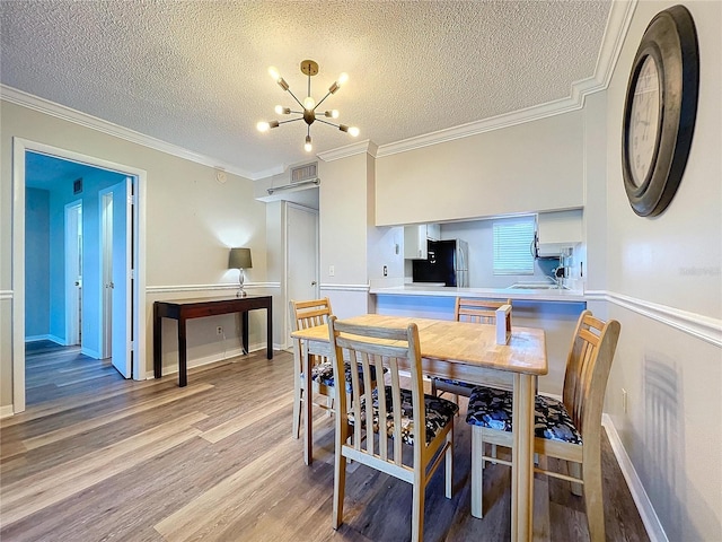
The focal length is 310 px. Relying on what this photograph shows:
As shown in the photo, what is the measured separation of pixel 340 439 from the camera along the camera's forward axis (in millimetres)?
1401

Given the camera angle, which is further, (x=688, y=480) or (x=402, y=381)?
(x=402, y=381)

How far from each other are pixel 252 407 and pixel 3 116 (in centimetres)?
297

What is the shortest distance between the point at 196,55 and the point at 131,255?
2.23 meters

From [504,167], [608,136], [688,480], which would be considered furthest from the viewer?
[504,167]

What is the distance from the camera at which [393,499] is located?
1.53 metres

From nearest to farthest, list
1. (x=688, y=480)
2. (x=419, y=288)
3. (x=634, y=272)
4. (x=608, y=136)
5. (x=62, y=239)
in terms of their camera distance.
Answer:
(x=688, y=480)
(x=634, y=272)
(x=608, y=136)
(x=419, y=288)
(x=62, y=239)

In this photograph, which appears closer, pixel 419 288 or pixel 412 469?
pixel 412 469

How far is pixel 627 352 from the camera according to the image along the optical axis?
5.72ft

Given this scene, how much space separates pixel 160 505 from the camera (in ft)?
4.91

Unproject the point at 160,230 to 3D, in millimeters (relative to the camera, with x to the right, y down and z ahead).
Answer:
(-2197, -439, 3357)

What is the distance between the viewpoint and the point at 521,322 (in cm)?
275

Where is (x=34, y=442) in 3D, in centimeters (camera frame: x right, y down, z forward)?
(-218, 114, 204)

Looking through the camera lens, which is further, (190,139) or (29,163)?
(29,163)

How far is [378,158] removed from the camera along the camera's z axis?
3.50 metres

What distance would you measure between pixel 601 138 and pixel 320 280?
9.66 feet

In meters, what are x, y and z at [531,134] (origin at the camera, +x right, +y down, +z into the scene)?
(1.50, -1.19, 2.68)

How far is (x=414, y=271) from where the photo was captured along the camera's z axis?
4949 mm

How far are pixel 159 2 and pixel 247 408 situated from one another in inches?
106

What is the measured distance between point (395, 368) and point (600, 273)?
2.00 meters

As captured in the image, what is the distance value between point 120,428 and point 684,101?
3.52m

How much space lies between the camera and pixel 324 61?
79.3 inches

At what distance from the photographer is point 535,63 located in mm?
2061
